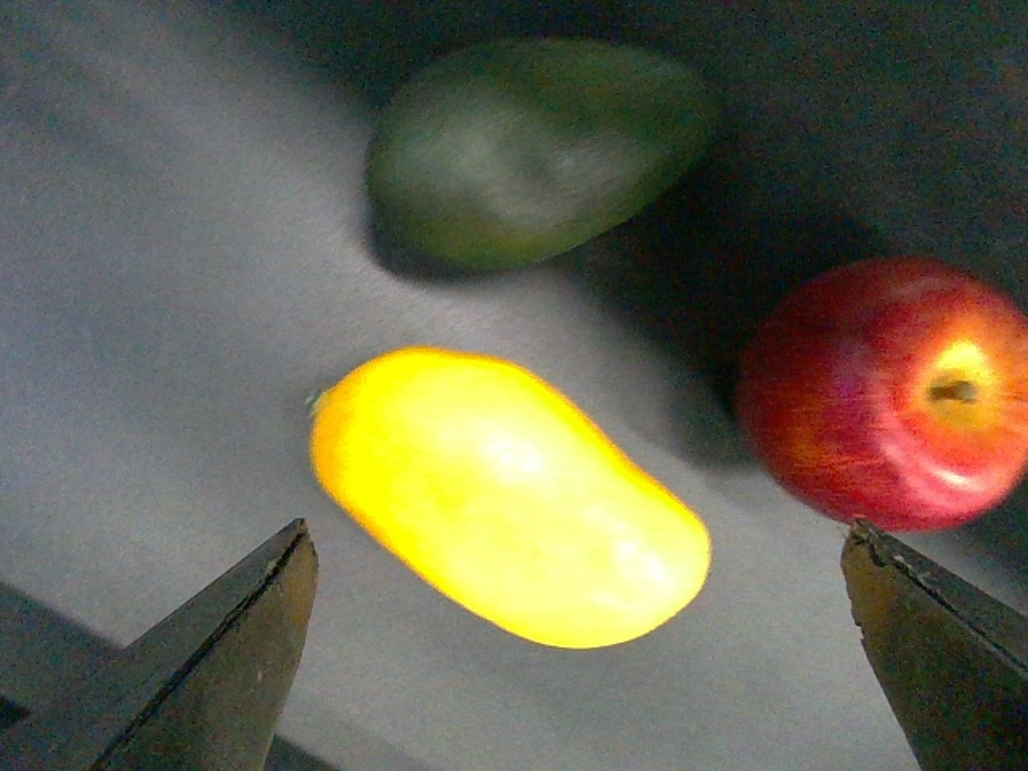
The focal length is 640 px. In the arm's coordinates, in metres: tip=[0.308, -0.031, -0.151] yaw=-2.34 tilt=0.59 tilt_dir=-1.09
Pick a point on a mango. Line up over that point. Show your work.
Mango: at (506, 490)
Spot straight below the gripper: (495, 489)
Offset right in the image ≈ 0.003 m
Offset up in the image ≈ 0.000 m
Image right, in the arm's axes = (cos(yaw), sin(yaw)) = (cos(-2.34), sin(-2.34)) = (-0.696, -0.718)
Image up, in the arm's axes = (-sin(yaw), cos(yaw)) = (0.718, -0.696)
Move = offset right * image right + offset up * image up = 0.003 * (-0.696, -0.718) + 0.000 * (0.718, -0.696) = (-0.002, -0.002) m
Goal = tip + move = (0.308, -0.031) + (-0.002, -0.002) = (0.306, -0.033) m
Distance to move = sqrt((-0.002)^2 + (-0.002)^2) = 0.003 m
Lined up before moving (within 0.02 m)? 0.003 < 0.02, so yes
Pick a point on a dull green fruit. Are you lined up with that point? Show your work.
Dull green fruit: at (538, 145)
Spot straight below the gripper: (495, 489)
Offset right in the image ≈ 0.006 m
Offset up in the image ≈ 0.083 m
Image right, in the arm's axes = (cos(yaw), sin(yaw)) = (cos(-2.34), sin(-2.34)) = (-0.696, -0.718)
Image up, in the arm's axes = (-sin(yaw), cos(yaw)) = (0.718, -0.696)
Move = offset right * image right + offset up * image up = 0.006 * (-0.696, -0.718) + 0.083 * (0.718, -0.696) = (0.055, -0.062) m
Goal = tip + move = (0.308, -0.031) + (0.055, -0.062) = (0.363, -0.093) m
Distance to move = sqrt(0.055^2 + (-0.062)^2) = 0.083 m
Lined up (within 0.02 m)? 0.083 >= 0.02, so no
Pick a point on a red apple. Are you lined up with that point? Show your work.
Red apple: at (892, 394)
Spot straight below the gripper: (495, 489)
Offset right in the image ≈ 0.094 m
Offset up in the image ≈ 0.026 m
Image right, in the arm's axes = (cos(yaw), sin(yaw)) = (cos(-2.34), sin(-2.34)) = (-0.696, -0.718)
Image up, in the arm's axes = (-sin(yaw), cos(yaw)) = (0.718, -0.696)
Move = offset right * image right + offset up * image up = 0.094 * (-0.696, -0.718) + 0.026 * (0.718, -0.696) = (-0.047, -0.086) m
Goal = tip + move = (0.308, -0.031) + (-0.047, -0.086) = (0.261, -0.117) m
Distance to move = sqrt((-0.047)^2 + (-0.086)^2) = 0.098 m
Lined up (within 0.02 m)? 0.098 >= 0.02, so no
